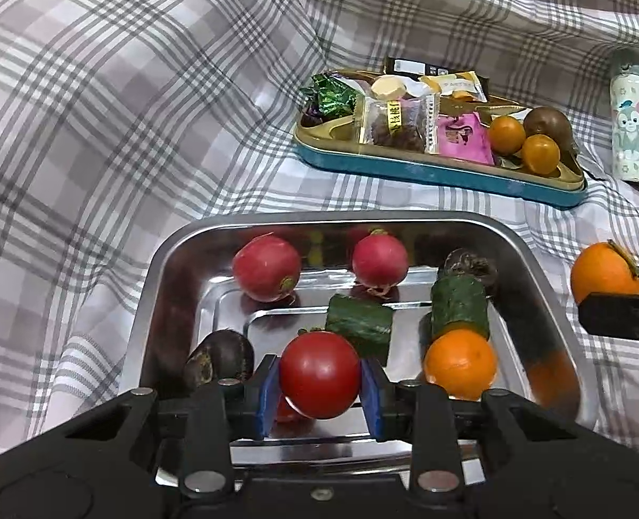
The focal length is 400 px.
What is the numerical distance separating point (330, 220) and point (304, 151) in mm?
127

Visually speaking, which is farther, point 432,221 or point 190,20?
point 190,20

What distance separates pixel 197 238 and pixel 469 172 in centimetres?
24.0

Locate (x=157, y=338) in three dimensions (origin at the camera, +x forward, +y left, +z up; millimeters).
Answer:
(205, 90, -44)

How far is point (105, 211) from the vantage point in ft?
0.879

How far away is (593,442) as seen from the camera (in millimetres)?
60

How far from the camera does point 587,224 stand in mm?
320

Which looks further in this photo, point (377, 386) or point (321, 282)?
point (321, 282)

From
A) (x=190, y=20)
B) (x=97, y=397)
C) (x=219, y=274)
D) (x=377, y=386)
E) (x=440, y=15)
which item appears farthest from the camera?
(x=440, y=15)

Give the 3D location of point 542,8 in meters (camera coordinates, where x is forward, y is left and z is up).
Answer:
(0.355, -0.270, 0.311)

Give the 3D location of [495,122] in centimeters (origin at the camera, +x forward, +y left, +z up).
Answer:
(33.2, -16.5, 13.1)

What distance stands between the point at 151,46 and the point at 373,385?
301 millimetres

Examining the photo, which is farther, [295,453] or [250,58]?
[250,58]

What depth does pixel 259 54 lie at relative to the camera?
1.253ft

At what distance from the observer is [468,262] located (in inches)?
9.96

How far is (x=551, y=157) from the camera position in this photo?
310 mm

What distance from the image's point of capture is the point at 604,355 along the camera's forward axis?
0.733 ft

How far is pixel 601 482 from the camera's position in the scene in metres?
0.048

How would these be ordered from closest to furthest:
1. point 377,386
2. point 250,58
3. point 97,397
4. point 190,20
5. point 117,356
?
point 377,386 < point 97,397 < point 117,356 < point 190,20 < point 250,58

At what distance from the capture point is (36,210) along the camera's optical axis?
214mm

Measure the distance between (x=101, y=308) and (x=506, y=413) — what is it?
239 mm

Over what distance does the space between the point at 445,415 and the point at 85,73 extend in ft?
0.964

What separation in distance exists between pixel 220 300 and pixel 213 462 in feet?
0.638
